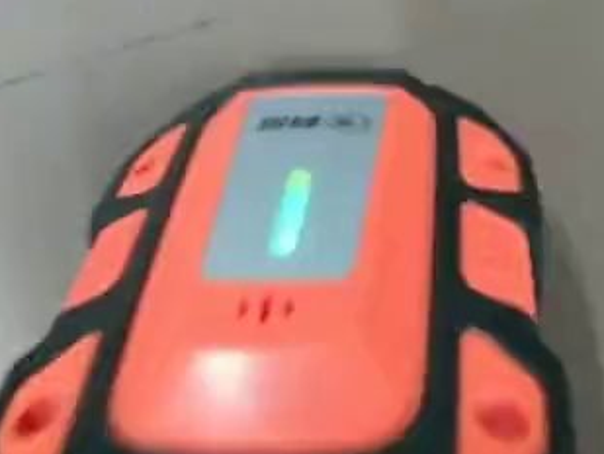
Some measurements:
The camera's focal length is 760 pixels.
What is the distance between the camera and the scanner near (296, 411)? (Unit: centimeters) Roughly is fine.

8 centimeters

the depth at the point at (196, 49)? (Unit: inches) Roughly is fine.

6 inches

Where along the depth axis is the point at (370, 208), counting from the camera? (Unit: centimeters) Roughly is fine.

10 centimeters

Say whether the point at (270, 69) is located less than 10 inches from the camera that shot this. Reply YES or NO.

YES

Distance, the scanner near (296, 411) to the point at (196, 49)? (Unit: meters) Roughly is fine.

0.10 meters

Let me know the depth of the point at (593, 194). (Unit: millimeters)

157 millimeters

